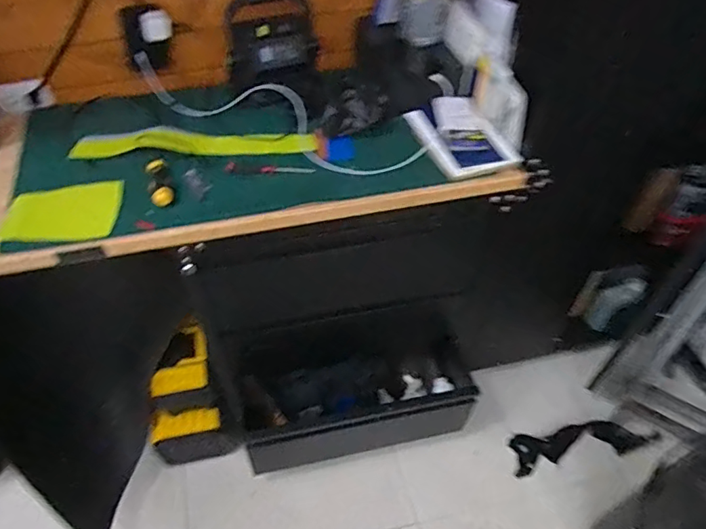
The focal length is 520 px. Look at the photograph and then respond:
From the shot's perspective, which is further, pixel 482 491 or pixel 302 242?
pixel 482 491

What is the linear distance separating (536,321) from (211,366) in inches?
36.84

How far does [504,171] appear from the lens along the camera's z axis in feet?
3.355

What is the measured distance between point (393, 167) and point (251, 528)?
1.021m

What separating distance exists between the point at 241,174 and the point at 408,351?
70.0cm

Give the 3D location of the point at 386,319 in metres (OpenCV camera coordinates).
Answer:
(0.084, 0.146, 1.367)

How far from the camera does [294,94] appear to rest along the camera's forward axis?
1124mm

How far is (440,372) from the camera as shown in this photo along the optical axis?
149.5 centimetres

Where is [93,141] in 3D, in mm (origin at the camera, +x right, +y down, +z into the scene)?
(-531, -248, 1046)

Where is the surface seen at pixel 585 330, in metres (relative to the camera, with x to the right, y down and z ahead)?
(0.732, 0.215, 1.688)

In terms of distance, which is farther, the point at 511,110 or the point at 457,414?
the point at 457,414

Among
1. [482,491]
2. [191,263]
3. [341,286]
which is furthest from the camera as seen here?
[482,491]

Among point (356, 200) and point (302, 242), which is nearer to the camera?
point (356, 200)

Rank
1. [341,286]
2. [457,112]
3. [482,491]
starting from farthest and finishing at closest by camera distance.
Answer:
1. [482,491]
2. [341,286]
3. [457,112]

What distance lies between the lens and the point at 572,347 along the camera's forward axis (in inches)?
67.04

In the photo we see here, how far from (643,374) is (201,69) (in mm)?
1381

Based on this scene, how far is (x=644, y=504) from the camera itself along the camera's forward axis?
108.0cm

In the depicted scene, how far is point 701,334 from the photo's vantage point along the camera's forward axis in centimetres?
155.1

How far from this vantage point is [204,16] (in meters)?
1.119

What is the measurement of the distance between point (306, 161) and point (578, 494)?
1181 millimetres

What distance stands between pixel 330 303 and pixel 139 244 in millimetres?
529

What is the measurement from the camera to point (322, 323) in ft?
4.375

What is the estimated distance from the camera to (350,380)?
4.630 ft
